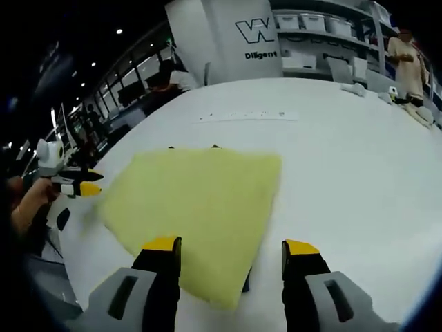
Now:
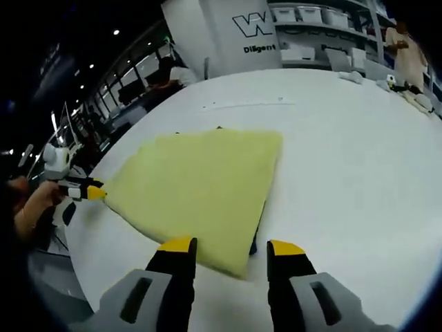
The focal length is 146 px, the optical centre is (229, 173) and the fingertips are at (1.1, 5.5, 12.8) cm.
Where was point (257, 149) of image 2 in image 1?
[254, 174]
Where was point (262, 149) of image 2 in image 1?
[260, 173]
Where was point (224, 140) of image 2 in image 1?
[220, 159]
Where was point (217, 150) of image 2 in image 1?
[212, 173]
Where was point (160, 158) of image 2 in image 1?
[153, 175]
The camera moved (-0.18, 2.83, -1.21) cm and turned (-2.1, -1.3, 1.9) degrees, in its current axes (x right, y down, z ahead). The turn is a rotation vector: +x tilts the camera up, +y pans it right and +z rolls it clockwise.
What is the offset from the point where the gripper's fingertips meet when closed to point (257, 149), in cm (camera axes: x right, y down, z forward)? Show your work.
Match in image 1: (254, 174)
Lens distortion: small
Without the rotation = (254, 174) rotated by (2.1, 1.3, -1.9) degrees = (257, 168)
Parallax in y = 168 - 149 = 19 px
Pixels from centre = 168 - 173 = -5 px
Depth = (focal length * move down - pixels from centre * move ahead) / parallax = (146 * 2.83 - (-5) * (-1.21)) / 19 = (413.18 - 6.05) / 19 = 407.13 / 19 = 21.4 cm
Right of the camera = (x - centre x) * depth / focal length = (257 - 229) * 21.4 / 146 = 4.1 cm
Down from the camera = (y - centre y) * depth / focal length = (149 - 173) * 21.4 / 146 = -3.5 cm
Offset = (right, down, depth) - fingertips = (4.1, -3.5, 21.4) - (1.1, 5.5, 12.8) = (3.0, -9.0, 8.6) cm
Between the fingers? no
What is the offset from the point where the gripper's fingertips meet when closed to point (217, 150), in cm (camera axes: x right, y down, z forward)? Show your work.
Match in image 1: (212, 173)
Lens distortion: small
Without the rotation = (212, 173) rotated by (2.1, 1.3, -1.9) degrees = (215, 168)
Parallax in y = 168 - 150 = 18 px
Pixels from centre = 168 - 173 = -5 px
Depth = (focal length * move down - pixels from centre * move ahead) / parallax = (146 * 2.83 - (-5) * (-1.21)) / 18 = (413.18 - 6.05) / 18 = 407.13 / 18 = 22.6 cm
Right of the camera = (x - centre x) * depth / focal length = (217 - 229) * 22.6 / 146 = -1.9 cm
Down from the camera = (y - centre y) * depth / focal length = (150 - 173) * 22.6 / 146 = -3.6 cm
Offset = (right, down, depth) - fingertips = (-1.9, -3.6, 22.6) - (1.1, 5.5, 12.8) = (-3.0, -9.1, 9.8) cm
Between the fingers? no
